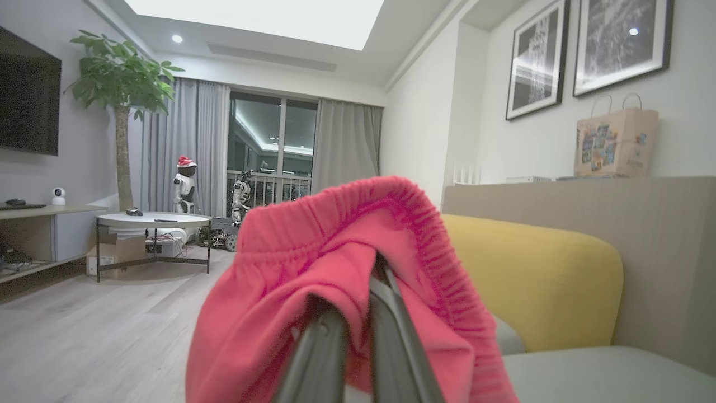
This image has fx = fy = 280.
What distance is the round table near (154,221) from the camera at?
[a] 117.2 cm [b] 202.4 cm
[b] 202.4 cm
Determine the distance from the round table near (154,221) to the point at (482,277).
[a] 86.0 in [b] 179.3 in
[a] 86.0 in
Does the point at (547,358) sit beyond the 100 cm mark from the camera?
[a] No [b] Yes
[a] No
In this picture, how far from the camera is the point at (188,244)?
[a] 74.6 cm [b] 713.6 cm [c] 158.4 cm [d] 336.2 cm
[d] 336.2 cm
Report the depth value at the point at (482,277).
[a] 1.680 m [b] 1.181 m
[b] 1.181 m
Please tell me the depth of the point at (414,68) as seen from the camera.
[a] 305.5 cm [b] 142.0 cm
[a] 305.5 cm
